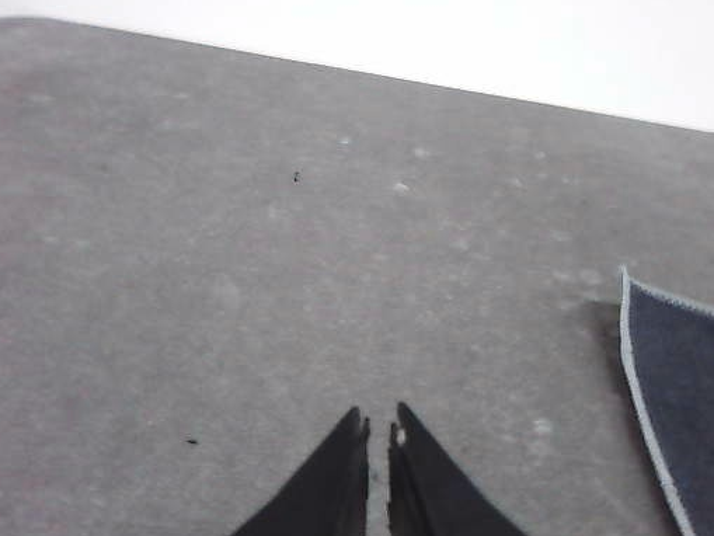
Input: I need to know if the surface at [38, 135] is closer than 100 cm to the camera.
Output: yes
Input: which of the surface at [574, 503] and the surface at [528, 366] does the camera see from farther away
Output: the surface at [528, 366]
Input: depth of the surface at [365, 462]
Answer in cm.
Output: roughly 10.1 cm
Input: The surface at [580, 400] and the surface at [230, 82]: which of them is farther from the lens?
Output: the surface at [230, 82]
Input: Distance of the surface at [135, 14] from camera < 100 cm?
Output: yes
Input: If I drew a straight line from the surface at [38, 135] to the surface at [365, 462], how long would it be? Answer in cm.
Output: roughly 44.6 cm
